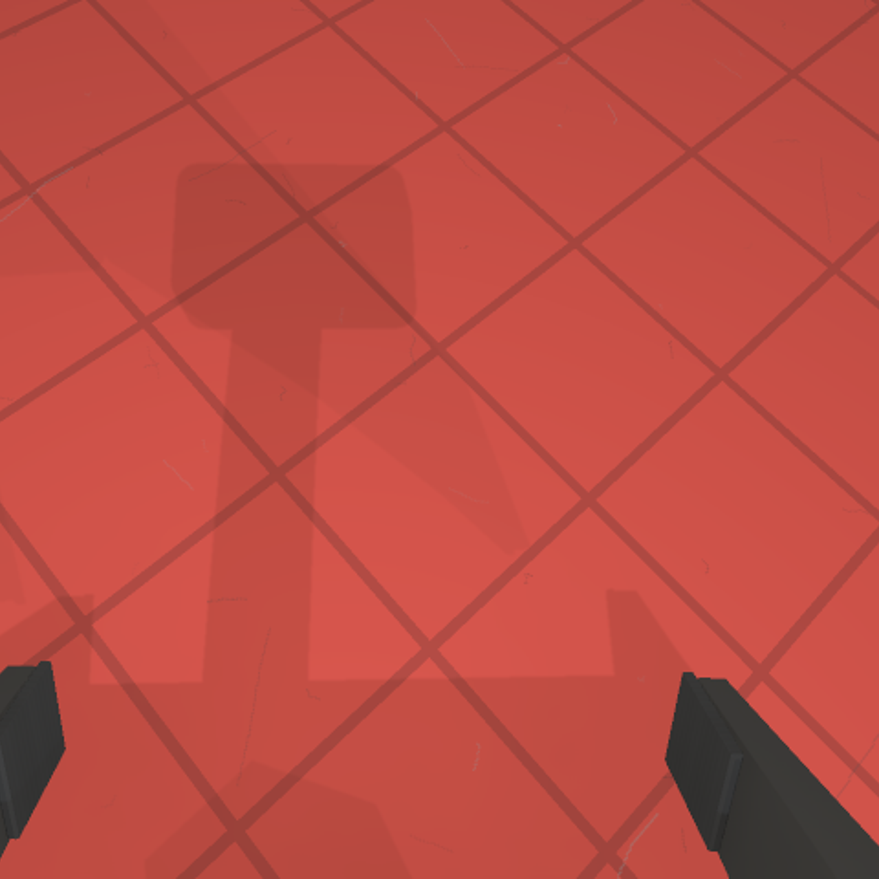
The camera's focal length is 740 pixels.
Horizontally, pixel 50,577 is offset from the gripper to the left.
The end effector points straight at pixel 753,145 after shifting 4.0 in right and 3.3 in up.
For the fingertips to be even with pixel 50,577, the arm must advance 1.2 in.
